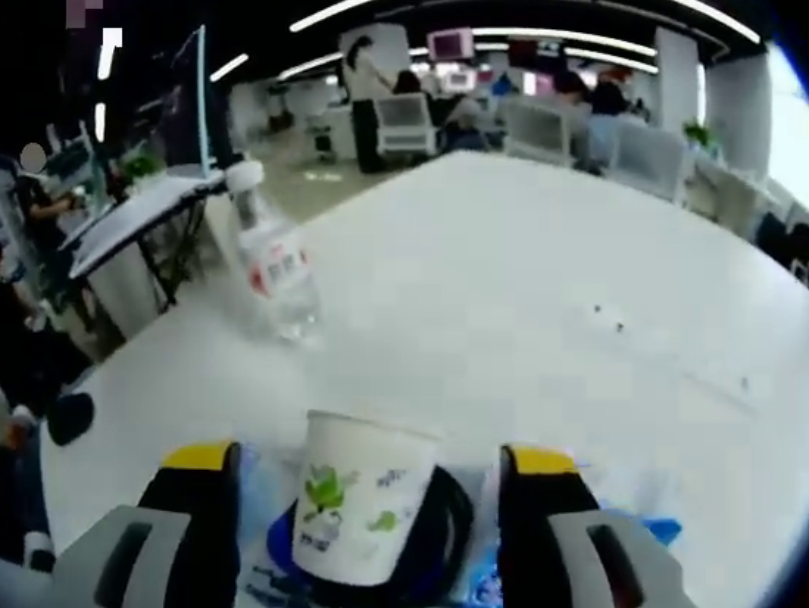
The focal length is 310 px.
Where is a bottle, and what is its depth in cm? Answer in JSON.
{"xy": [269, 246], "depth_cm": 24.4}
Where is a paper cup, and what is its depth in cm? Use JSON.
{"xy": [365, 477], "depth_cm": 12.1}
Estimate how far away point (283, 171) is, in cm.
409.9
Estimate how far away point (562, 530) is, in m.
0.051
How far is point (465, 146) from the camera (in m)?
2.261
